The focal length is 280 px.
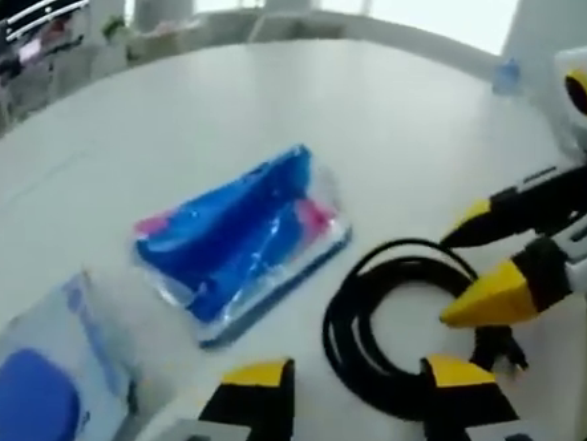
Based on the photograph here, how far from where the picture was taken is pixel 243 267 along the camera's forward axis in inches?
6.47

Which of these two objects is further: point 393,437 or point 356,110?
point 356,110

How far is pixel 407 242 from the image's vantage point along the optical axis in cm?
16.8

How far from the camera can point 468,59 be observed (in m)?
1.445

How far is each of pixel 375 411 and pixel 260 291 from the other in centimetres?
9.0

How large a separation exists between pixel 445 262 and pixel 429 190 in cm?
9.3

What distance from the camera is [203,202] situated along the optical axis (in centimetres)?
20.7

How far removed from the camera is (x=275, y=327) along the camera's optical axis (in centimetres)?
14.7

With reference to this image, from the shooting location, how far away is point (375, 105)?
43.4 centimetres

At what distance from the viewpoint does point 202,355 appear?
5.22 inches

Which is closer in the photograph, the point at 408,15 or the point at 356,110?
the point at 356,110

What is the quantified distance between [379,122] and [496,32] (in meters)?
1.834

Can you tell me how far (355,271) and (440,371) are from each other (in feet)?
0.279

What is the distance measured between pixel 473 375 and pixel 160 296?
0.555 feet

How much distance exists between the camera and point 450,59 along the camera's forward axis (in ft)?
5.036

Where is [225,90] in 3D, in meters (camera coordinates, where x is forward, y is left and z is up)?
(0.457, 0.131, 0.228)

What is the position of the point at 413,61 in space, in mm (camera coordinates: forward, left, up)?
(989, -471, 694)

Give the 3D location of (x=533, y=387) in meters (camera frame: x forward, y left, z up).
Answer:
(0.102, -0.142, -0.104)

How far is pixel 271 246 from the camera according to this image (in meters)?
0.175

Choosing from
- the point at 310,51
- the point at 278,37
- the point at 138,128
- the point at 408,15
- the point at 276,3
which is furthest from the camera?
the point at 276,3

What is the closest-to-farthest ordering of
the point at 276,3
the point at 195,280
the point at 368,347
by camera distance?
the point at 368,347
the point at 195,280
the point at 276,3

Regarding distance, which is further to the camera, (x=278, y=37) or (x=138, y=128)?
(x=278, y=37)

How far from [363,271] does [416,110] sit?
0.389 m
